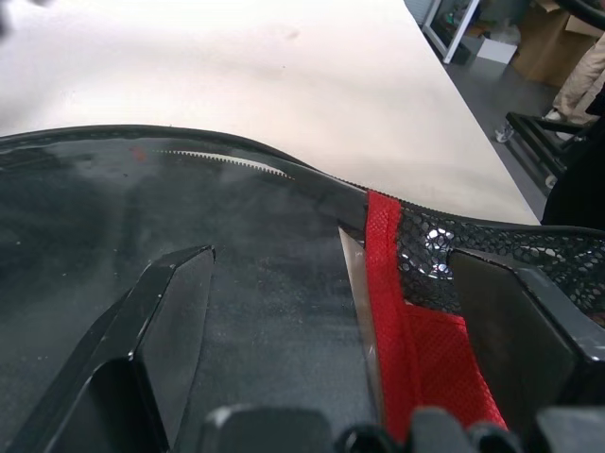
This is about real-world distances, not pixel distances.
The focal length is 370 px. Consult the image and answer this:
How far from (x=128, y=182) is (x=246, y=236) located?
0.049 metres

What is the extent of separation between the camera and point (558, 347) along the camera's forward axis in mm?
62

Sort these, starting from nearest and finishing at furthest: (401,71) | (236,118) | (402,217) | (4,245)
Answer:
1. (4,245)
2. (402,217)
3. (236,118)
4. (401,71)

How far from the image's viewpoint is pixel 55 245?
11.1 cm

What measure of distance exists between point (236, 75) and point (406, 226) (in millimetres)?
146

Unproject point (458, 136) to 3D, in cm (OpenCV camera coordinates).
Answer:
(9.3, -5.7, 22.1)

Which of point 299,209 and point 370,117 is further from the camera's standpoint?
point 370,117

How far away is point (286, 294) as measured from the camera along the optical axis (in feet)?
0.376

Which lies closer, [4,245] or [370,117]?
[4,245]

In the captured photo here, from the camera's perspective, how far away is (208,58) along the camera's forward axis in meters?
0.228

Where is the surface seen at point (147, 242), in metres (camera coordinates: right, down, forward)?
(-0.050, 0.004, 0.119)

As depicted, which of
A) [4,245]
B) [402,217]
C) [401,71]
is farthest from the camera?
[401,71]

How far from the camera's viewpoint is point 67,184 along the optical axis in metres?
0.129

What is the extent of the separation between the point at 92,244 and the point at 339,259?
8.1 cm

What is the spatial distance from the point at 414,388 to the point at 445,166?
0.424 ft

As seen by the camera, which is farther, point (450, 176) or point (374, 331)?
point (450, 176)

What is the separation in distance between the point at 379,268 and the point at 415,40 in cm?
28.5

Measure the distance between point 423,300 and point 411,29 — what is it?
32.1 centimetres

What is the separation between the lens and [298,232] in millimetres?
134

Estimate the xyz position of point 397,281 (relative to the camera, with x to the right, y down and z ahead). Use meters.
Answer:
(0.032, 0.017, 0.125)

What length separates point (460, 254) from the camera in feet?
0.319

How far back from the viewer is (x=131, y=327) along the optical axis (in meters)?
0.062

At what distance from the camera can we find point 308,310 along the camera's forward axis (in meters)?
0.113
